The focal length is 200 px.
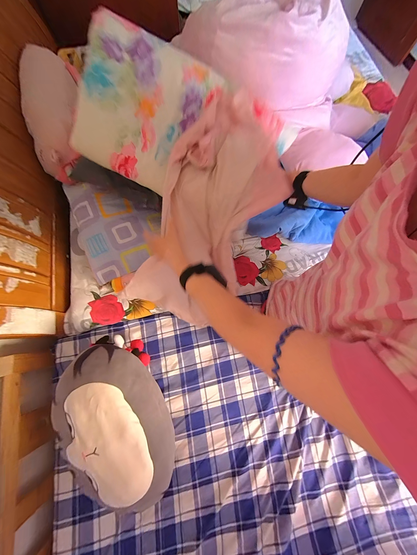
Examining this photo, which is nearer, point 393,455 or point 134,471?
point 393,455

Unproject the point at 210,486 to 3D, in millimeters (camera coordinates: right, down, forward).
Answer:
(7, 696, 653)

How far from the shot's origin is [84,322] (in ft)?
2.479

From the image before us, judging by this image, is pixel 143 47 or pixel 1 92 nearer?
pixel 143 47

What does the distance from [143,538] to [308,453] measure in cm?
59.5

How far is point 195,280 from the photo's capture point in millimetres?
375

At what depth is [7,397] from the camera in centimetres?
62.1

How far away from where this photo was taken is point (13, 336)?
1.912ft

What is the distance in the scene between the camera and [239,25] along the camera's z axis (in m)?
0.672

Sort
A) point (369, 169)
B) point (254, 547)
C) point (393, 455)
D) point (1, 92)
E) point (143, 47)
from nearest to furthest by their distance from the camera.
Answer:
point (393, 455)
point (369, 169)
point (143, 47)
point (254, 547)
point (1, 92)

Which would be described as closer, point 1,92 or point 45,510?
point 45,510

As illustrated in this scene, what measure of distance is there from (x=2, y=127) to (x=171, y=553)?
1554 mm

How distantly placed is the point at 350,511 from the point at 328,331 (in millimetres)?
823

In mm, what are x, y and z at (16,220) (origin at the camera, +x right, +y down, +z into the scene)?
(-671, -199, 686)

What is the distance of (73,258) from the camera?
83.6 centimetres

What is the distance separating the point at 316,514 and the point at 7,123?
1729 millimetres

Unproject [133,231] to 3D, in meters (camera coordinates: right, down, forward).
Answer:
(-0.295, -0.182, 0.771)

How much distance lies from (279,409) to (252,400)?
102 millimetres

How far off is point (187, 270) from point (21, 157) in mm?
1011

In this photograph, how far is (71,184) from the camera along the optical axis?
0.863 metres

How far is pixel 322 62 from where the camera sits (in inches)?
28.66

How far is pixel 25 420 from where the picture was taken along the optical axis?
2.159ft

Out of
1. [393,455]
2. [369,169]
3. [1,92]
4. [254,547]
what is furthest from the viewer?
[1,92]
